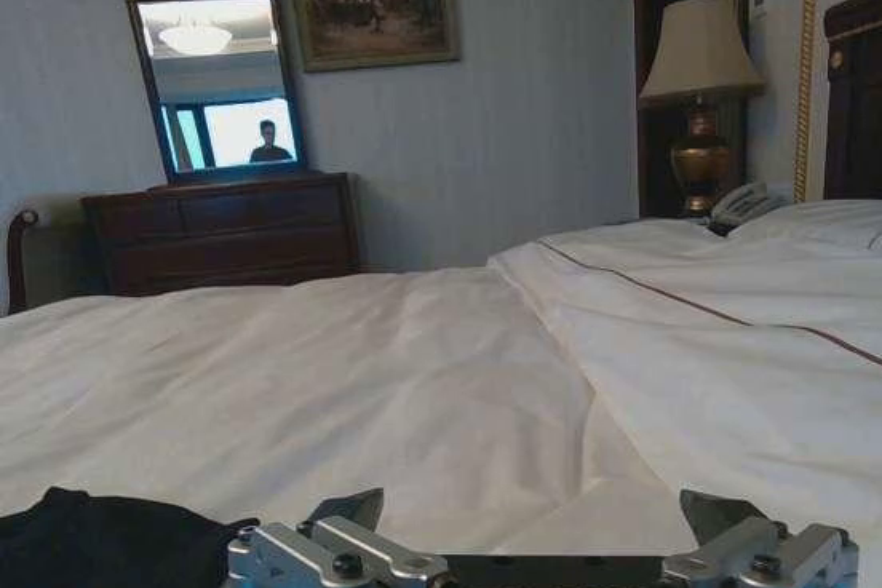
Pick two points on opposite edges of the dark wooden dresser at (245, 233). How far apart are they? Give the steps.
Actual span: about 112.5 cm
Endpoints: (100, 246), (355, 224)
Span in the image = sqrt((355 - 100)^2 + (246 - 224)^2) = 256 px
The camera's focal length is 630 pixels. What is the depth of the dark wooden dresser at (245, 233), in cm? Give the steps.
Depth = focal length * actual span / span in the image = 630 * 112.5 / 256 = 276.9 cm
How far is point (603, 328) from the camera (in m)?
0.699
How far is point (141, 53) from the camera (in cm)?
298.9
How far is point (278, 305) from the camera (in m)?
1.204
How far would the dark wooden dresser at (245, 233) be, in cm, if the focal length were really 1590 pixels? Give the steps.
Depth = focal length * actual span / span in the image = 1590 * 112.5 / 256 = 698.7 cm
